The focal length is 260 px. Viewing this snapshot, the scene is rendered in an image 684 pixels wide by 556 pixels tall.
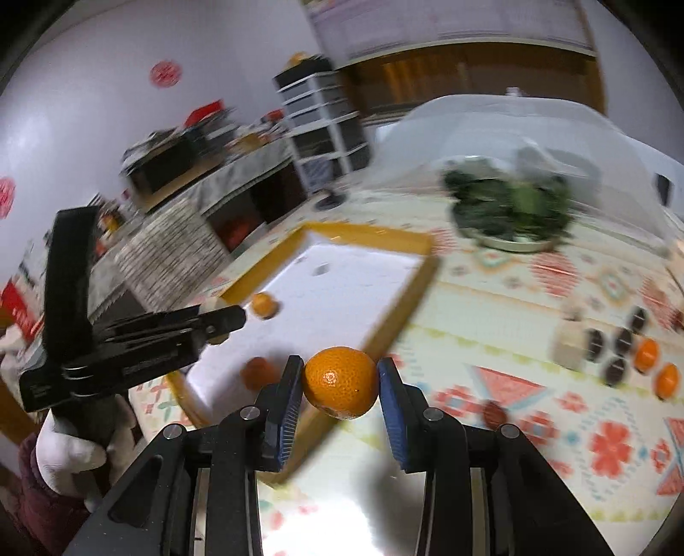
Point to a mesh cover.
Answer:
(492, 124)

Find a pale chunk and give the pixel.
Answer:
(567, 342)

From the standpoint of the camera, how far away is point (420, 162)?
1.600 ft

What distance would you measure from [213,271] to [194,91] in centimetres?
152.1

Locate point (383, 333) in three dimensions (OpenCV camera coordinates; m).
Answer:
(0.041, 0.034, 0.232)

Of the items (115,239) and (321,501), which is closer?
(321,501)

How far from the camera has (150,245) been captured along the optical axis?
0.784 meters

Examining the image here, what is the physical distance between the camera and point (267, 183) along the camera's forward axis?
1.690m

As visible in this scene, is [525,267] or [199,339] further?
[525,267]

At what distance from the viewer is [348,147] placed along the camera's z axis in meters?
1.347

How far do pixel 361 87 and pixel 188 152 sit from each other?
1152mm

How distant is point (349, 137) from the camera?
133.3cm

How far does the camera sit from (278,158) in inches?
57.84

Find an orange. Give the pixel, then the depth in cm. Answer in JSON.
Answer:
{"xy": [341, 382], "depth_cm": 10.5}

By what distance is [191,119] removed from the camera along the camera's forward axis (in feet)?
4.017

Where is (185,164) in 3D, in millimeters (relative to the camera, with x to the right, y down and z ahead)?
(-797, -686, 1083)

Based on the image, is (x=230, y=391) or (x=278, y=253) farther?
(x=278, y=253)

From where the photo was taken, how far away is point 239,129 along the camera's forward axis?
53.87 inches

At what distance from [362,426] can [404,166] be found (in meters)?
0.500

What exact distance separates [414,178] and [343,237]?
0.759 ft
